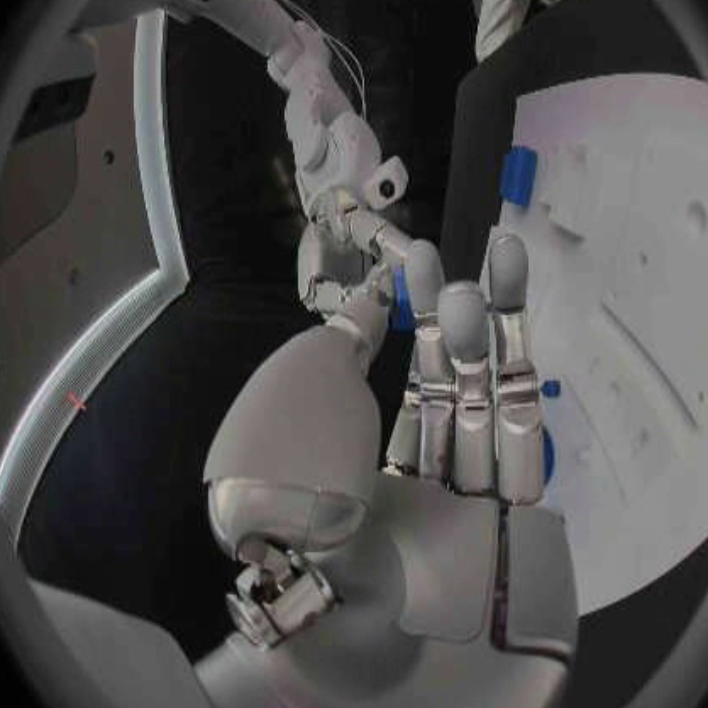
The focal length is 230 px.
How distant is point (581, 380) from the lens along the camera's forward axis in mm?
137

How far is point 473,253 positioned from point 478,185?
0.116 metres

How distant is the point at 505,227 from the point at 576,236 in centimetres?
15.3

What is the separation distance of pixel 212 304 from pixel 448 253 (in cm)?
130.4

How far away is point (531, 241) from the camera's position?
0.215m

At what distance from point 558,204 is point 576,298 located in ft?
0.244

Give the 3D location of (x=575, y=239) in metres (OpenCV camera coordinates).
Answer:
(0.204, -0.084, 0.141)

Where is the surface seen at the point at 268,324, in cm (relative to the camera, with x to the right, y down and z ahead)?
(-43.4, -11.6, 112.8)

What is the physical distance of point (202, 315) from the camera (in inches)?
46.92

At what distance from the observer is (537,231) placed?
200 mm

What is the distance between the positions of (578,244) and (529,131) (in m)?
0.155

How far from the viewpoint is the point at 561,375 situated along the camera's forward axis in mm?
166

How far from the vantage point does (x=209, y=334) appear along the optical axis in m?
1.102

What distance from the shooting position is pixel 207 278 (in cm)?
134.6

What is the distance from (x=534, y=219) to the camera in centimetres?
20.5

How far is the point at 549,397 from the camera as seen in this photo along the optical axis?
0.609ft

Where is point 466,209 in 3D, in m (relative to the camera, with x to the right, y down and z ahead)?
(0.257, -0.269, 0.452)

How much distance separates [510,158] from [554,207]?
0.315ft
